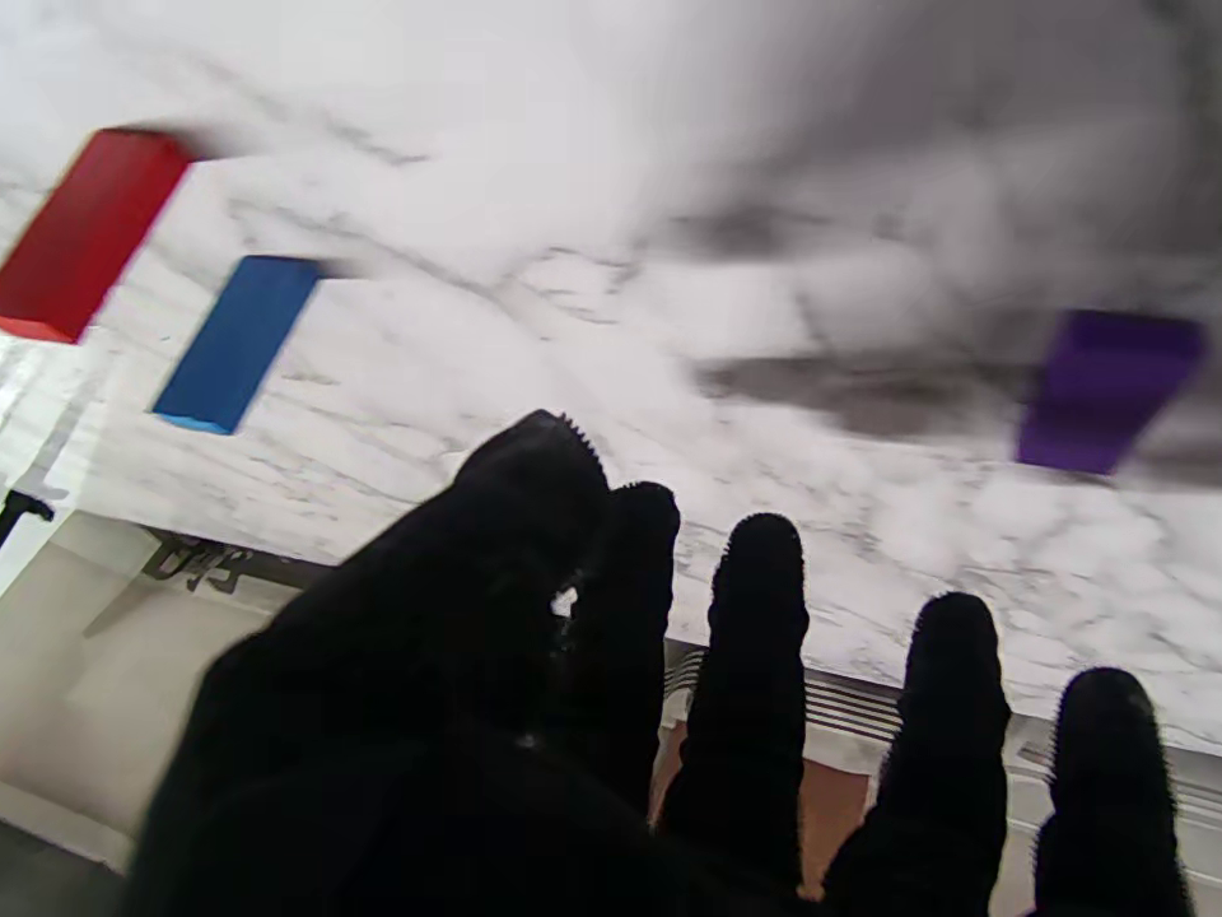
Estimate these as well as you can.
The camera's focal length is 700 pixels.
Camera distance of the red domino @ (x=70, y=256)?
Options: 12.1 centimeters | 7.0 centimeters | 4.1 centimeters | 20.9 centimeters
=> 12.1 centimeters
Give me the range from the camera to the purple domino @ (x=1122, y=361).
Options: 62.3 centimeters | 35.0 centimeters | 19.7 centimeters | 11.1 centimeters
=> 11.1 centimeters
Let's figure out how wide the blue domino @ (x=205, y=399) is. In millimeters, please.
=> 18 millimeters
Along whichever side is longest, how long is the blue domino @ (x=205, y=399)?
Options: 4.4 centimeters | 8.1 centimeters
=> 4.4 centimeters
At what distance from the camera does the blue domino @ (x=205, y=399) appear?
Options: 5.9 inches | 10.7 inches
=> 5.9 inches
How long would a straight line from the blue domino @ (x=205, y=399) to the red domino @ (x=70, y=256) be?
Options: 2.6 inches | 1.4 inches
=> 1.4 inches
